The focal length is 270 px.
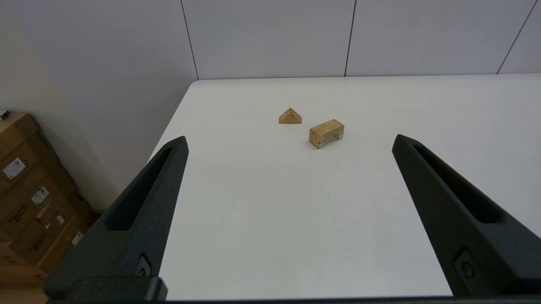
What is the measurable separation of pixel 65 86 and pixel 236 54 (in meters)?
0.508

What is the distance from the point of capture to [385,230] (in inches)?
14.47

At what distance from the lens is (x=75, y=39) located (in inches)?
26.85

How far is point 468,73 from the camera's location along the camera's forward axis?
72.2cm

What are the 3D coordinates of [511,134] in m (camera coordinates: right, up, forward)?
(0.461, 0.042, 0.526)

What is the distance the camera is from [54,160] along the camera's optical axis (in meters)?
1.005

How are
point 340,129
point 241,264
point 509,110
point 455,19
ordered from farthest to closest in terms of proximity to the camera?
point 455,19
point 509,110
point 340,129
point 241,264

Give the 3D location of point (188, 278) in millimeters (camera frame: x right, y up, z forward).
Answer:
(-102, -145, 321)

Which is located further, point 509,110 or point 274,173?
point 509,110

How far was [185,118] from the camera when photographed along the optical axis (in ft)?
1.935

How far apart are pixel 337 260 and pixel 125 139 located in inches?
31.98

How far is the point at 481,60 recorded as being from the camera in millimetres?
700

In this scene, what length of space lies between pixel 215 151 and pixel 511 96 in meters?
0.694

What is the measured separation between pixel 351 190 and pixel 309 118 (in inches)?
8.33

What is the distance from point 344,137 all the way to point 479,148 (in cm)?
24.5

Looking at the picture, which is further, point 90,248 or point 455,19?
point 455,19

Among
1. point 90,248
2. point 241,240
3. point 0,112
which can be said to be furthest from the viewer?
point 0,112

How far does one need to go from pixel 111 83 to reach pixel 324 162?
65.2cm

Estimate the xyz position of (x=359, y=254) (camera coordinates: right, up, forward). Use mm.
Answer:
(107, -124, 342)

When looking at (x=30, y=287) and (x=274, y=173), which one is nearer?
(x=274, y=173)

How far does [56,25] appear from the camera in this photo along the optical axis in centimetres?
66.2

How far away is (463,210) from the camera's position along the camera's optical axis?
7.7 centimetres

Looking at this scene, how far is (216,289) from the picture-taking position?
12.29 inches
